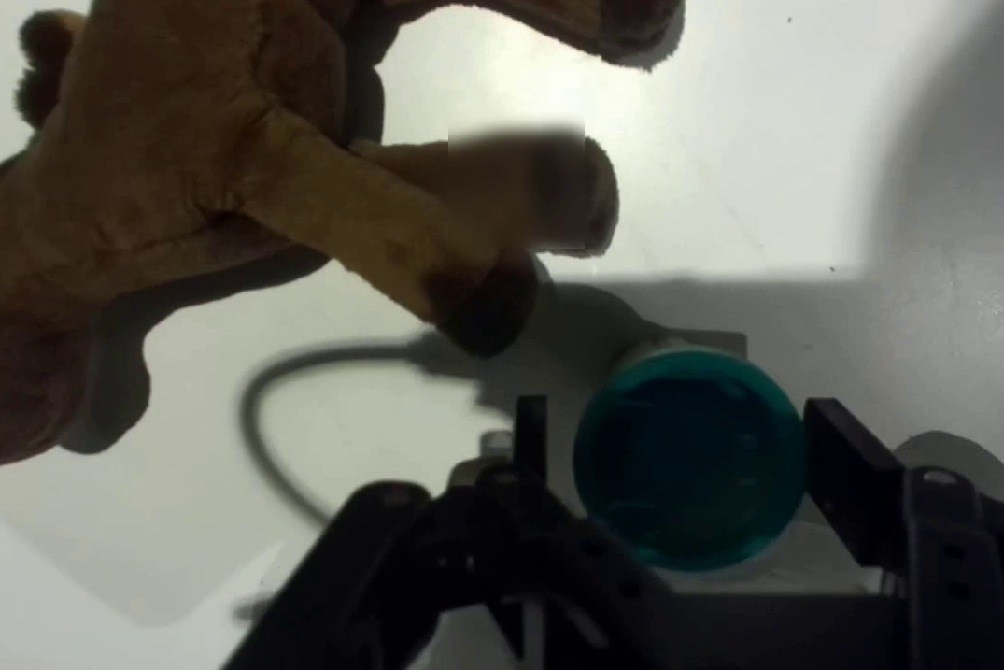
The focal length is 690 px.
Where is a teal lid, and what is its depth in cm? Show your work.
Location: (687, 442)
Endpoints: (607, 384), (780, 533)
Apparent size = sqrt((780 - 607)**2 + (533 - 384)**2) = 228 px
True size ~ 5.0 cm
Depth = focal length * true size / apparent size = 690 * 5.0 / 228 = 15.1 cm
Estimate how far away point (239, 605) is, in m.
0.232
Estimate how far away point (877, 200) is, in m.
0.186
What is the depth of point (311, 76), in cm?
15.3
